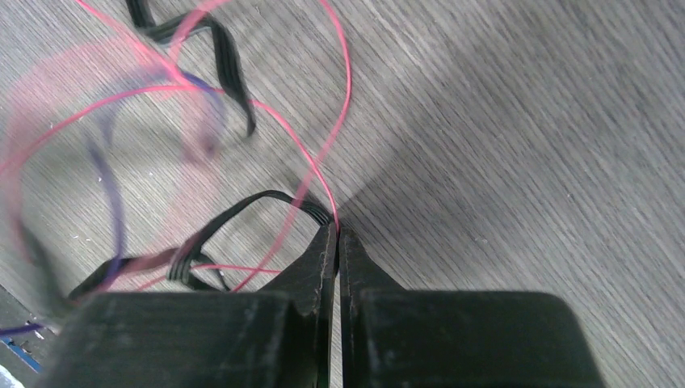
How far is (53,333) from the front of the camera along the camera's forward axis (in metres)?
0.273

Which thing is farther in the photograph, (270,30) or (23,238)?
(23,238)

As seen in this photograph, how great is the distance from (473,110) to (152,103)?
13.5 cm

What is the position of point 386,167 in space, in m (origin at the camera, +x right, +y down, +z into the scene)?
(0.016, -0.011, 0.134)

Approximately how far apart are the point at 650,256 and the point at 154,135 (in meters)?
0.204

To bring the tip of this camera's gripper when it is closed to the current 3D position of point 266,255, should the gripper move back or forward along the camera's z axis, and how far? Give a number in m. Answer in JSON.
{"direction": "forward", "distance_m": 0.022}

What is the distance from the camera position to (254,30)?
0.127m

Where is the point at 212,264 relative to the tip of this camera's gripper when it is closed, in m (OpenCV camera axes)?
(-0.067, 0.020, 0.036)

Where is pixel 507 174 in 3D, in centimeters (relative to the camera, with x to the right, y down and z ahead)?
(5.7, -0.7, 12.2)

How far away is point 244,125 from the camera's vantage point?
14.5 centimetres

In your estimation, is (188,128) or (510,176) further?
(188,128)

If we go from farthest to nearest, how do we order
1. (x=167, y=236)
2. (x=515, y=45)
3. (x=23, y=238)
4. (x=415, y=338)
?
1. (x=23, y=238)
2. (x=167, y=236)
3. (x=515, y=45)
4. (x=415, y=338)

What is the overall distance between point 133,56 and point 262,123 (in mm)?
64

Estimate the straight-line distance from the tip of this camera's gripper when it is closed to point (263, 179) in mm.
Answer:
40

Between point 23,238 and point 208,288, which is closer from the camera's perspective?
point 208,288

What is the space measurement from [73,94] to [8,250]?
0.156 meters

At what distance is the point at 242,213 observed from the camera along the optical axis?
0.165 m

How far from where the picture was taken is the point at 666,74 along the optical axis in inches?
3.85

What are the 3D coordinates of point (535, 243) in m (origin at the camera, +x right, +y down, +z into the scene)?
(0.071, 0.018, 0.129)

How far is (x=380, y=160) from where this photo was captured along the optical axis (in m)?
0.134

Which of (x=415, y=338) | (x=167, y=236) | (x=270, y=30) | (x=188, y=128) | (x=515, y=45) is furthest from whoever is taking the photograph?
(x=167, y=236)

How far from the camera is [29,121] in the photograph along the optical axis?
18.2cm

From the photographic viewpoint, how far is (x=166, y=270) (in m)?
0.197

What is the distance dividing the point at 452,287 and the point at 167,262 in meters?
0.152

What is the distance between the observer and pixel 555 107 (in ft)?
0.358

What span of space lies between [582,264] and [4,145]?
29.3 centimetres

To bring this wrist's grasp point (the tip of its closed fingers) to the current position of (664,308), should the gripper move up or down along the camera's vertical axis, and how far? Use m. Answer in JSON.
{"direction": "down", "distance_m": 0.024}
